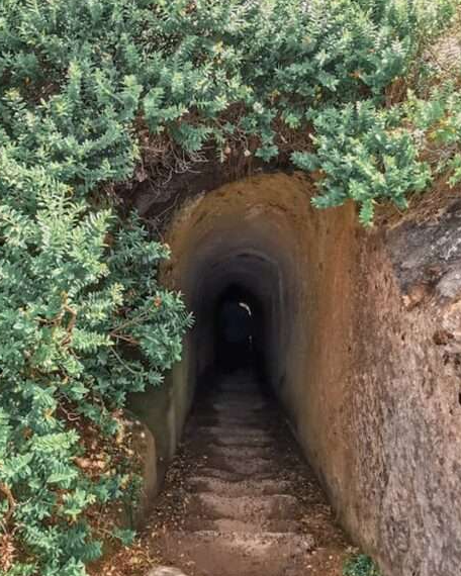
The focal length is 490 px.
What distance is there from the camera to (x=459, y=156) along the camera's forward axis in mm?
2696

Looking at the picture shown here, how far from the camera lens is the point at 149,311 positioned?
3.28 meters

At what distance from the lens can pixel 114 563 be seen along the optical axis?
3781 millimetres

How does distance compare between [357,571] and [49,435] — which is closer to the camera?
[49,435]

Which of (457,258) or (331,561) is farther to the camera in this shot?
(331,561)

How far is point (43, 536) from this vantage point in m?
2.56

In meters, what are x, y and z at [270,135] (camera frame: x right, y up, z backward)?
(0.28, 1.09, -3.40)

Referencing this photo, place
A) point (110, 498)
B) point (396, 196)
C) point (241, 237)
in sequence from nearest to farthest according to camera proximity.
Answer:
point (396, 196) → point (110, 498) → point (241, 237)

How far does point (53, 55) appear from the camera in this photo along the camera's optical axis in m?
3.02

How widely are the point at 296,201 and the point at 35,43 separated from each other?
313 cm

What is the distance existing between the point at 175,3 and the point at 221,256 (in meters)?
5.64

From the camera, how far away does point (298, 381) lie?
22.4ft

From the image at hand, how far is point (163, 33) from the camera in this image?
323 cm

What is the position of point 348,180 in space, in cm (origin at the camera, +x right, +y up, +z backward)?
(73, 68, -299)

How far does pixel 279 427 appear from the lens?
7.67m

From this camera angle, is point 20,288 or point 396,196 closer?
point 20,288

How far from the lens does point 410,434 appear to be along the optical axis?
3119 mm

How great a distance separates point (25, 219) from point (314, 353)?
3907 millimetres

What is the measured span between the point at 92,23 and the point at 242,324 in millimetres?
14411

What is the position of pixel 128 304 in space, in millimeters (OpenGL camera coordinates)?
(-680, -92, -3340)

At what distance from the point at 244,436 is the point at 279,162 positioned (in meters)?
4.53

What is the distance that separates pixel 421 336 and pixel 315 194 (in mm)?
1991

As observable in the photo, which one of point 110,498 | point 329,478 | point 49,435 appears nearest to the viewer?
point 49,435
